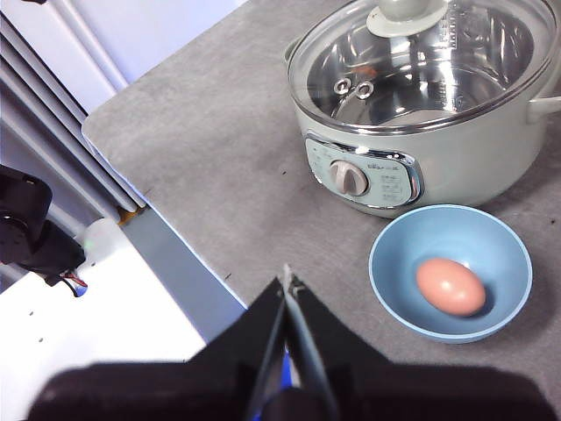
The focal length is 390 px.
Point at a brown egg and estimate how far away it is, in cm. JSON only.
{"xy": [449, 286], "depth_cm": 32.9}
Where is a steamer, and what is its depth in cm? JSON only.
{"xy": [368, 140], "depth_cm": 32.7}
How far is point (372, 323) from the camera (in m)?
0.364
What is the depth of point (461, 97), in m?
0.450
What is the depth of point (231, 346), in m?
0.085
